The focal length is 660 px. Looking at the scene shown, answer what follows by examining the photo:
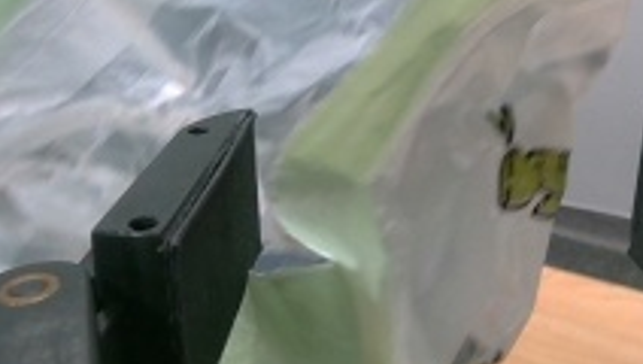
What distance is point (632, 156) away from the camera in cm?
158.9

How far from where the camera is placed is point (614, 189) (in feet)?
5.48

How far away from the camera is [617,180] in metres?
1.65

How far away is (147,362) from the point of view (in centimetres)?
7.3

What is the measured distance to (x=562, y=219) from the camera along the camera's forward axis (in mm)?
1824

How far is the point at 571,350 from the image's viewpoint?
0.52 metres
